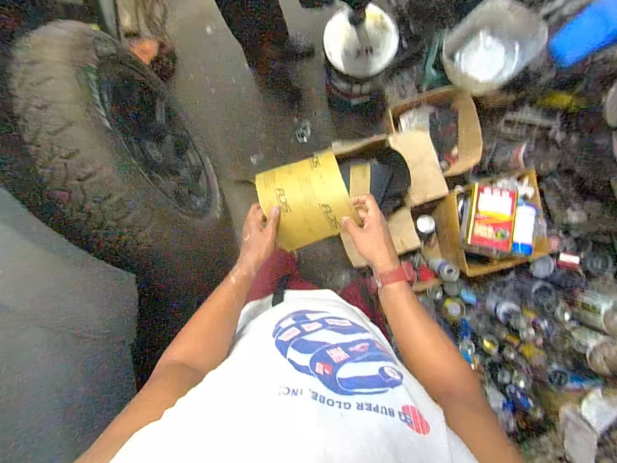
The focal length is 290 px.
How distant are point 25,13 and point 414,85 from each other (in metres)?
1.439

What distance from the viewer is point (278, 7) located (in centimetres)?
102.5

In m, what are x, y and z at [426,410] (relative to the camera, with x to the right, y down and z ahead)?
(0.123, 0.187, 0.299)

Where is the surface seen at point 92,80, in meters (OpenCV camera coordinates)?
(-0.553, -0.387, 0.733)

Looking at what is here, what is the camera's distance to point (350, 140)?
1.400 m

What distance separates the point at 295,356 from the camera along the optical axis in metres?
0.339

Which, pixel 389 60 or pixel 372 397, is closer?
pixel 372 397

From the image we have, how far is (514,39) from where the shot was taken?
3.876 feet

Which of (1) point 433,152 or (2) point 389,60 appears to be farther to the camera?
(1) point 433,152

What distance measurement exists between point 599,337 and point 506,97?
3.718 ft

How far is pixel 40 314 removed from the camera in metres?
0.518

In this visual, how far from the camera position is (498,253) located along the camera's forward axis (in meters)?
1.092

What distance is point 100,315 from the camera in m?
0.610

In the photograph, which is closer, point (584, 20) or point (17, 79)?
point (17, 79)

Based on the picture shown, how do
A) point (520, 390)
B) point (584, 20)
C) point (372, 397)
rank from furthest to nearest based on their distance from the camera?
point (520, 390) → point (584, 20) → point (372, 397)

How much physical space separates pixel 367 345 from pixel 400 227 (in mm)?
952

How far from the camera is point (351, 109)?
4.329 ft

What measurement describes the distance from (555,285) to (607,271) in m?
0.199

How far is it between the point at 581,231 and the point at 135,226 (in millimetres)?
1751

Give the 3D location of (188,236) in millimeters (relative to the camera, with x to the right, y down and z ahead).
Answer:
(-396, 17, 942)

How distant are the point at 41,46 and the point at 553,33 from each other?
1767mm

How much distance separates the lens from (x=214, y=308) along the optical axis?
49.9 cm

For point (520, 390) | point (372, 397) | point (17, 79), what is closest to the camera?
point (372, 397)
